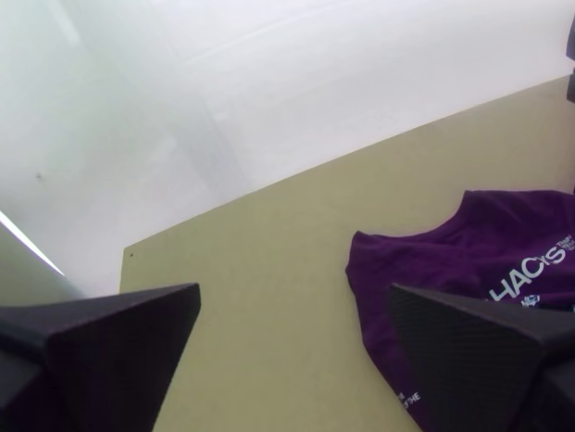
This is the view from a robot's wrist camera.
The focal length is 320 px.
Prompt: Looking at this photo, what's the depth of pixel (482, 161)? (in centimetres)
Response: 42.3 cm

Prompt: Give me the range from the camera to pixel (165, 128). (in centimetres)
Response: 54.4 cm

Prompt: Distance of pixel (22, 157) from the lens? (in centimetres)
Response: 49.4 cm

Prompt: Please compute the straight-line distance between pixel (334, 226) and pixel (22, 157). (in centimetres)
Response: 64.3 cm

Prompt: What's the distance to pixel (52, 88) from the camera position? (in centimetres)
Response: 42.5 cm

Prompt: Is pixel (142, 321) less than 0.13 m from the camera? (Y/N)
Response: Y

